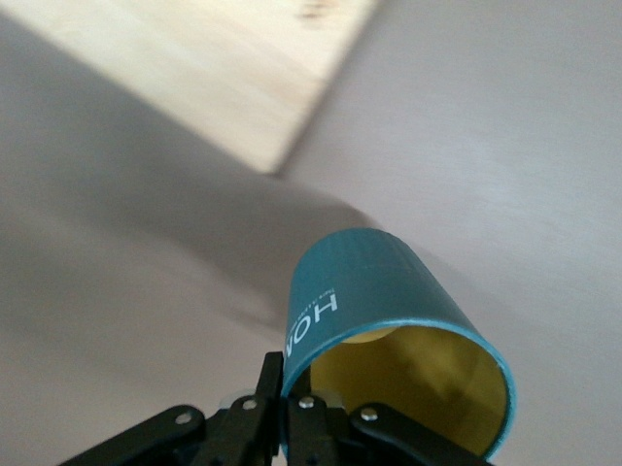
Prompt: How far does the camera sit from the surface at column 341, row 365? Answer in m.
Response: 0.204 m

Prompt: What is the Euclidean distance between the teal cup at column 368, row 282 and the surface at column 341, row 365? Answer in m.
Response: 0.090 m

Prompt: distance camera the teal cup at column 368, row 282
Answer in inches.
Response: 5.2 in

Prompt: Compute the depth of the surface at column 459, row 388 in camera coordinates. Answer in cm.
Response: 15.5 cm

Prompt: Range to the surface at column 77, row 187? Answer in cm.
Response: 25.8 cm

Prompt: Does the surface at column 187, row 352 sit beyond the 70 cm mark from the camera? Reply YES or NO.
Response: NO

